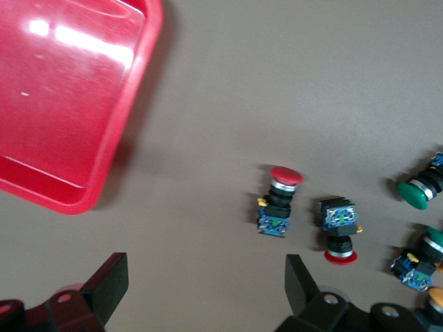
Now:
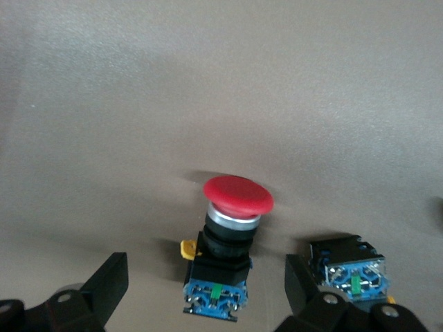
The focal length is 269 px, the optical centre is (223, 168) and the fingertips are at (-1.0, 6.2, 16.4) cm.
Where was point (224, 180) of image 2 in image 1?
[278, 168]
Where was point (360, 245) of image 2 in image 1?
[344, 201]
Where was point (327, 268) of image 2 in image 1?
[328, 210]
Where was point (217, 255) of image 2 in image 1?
[276, 203]
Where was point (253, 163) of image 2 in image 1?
[292, 161]
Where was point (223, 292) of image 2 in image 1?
[279, 222]
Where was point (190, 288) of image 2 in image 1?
[262, 220]
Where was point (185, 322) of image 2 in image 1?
[259, 238]
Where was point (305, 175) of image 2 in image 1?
[317, 166]
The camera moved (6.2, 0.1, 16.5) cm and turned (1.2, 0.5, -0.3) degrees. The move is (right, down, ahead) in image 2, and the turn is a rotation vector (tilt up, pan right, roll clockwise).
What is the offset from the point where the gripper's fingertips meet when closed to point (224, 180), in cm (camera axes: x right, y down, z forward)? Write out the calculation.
In image 1: (278, 168)
Lens distortion: small
Corrected for the turn = (278, 168) rotated by (-1.2, -0.5, 0.3) degrees = (276, 174)
Shift in x = 276 − 224 = 52 px
Pixels from centre = 276 − 223 = 53 px
Depth = (focal length × move right − pixels from centre × move ahead) / shift = (269 × 6.2 − 53 × 16.5) / 52 = (1667.8 − 874.5) / 52 = 793.3 / 52 = 15.3 cm
Right of the camera = (x − centre x) × depth / focal length = (224 − 223) × 15.3 / 269 = 0.1 cm
Down from the camera = (y − centre y) × depth / focal length = (180 − 168) × 15.3 / 269 = 0.7 cm
From the fingertips = (right, down, depth) − fingertips = (0.1, 0.7, 15.3) − (-1.0, 6.2, 16.4) = (1.1, -5.5, -1.1) cm
Between the fingers? no
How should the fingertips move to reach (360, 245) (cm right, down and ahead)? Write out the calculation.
In image 1: (344, 201)
Lens distortion: small
Corrected for the turn = (344, 201) rotated by (-1.2, -0.5, 0.3) degrees = (341, 207)
Shift in y = 207 − 245 = -38 px
Pixels from centre = 207 − 168 = 39 px
Depth = (focal length × move down − pixels from centre × move ahead) / shift = (269 × 0.1 − 39 × 16.5) / (-38) = (26.9 − 643.5) / (-38) = -616.6 / (-38) = 16.2 cm
Right of the camera = (x − centre x) × depth / focal length = (360 − 223) × 16.2 / 269 = 8.3 cm
Down from the camera = (y − centre y) × depth / focal length = (245 − 168) × 16.2 / 269 = 4.6 cm
From the fingertips = (right, down, depth) − fingertips = (8.3, 4.6, 16.2) − (-1.0, 6.2, 16.4) = (9.3, -1.6, -0.2) cm
Between the fingers? no
